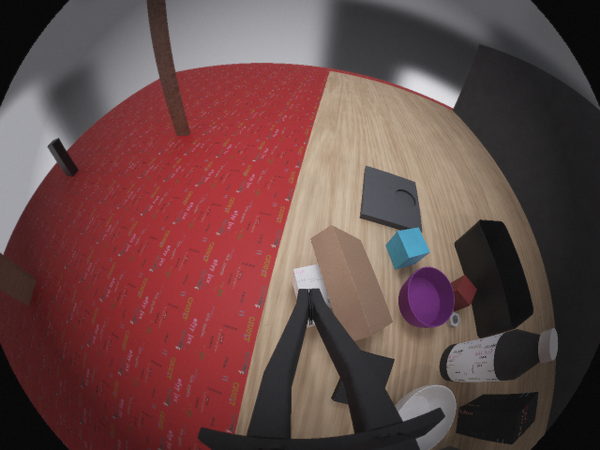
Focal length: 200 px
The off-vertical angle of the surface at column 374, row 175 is 90°.
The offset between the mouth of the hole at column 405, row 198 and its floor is 0.5 cm.
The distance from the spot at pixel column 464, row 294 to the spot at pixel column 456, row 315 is 3.3 cm.
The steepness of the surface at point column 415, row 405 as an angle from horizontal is 0°.
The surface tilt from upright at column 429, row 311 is 90°.
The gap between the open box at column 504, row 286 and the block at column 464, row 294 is 1.8 cm.
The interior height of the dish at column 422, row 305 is 2.7 cm.
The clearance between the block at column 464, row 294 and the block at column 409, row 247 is 6.7 cm.
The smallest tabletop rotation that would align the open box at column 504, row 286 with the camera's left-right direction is 89°.
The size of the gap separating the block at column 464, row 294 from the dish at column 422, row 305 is 0.6 cm.
